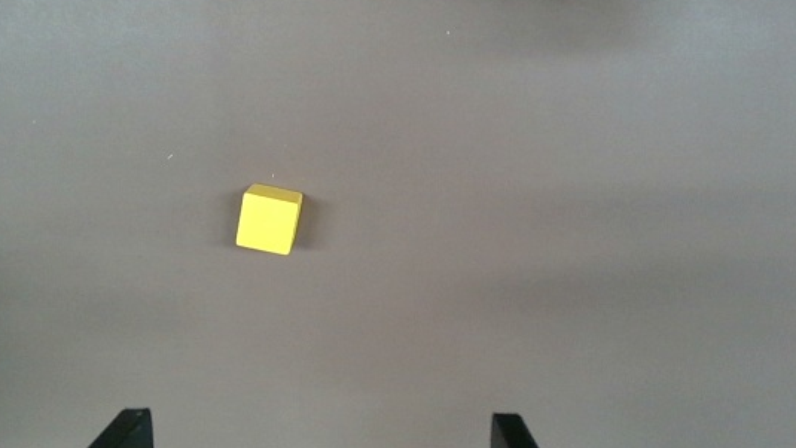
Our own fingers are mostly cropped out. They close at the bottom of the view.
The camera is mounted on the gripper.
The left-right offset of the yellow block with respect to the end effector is 7.1 centimeters left.
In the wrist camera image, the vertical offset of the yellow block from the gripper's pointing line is 2.7 centimeters up.
